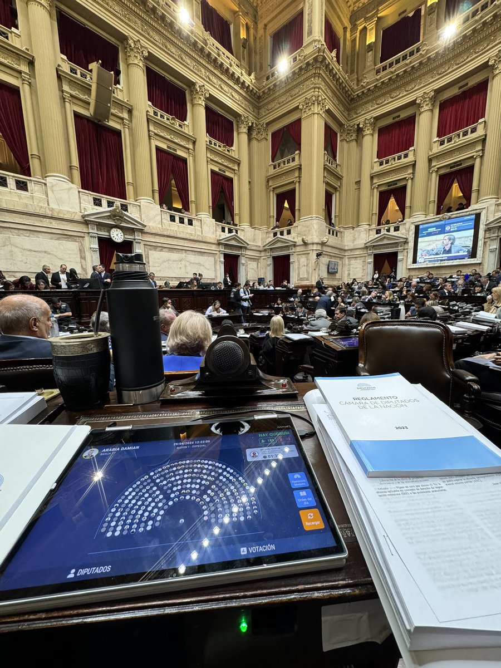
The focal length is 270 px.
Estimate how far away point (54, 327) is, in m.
2.727
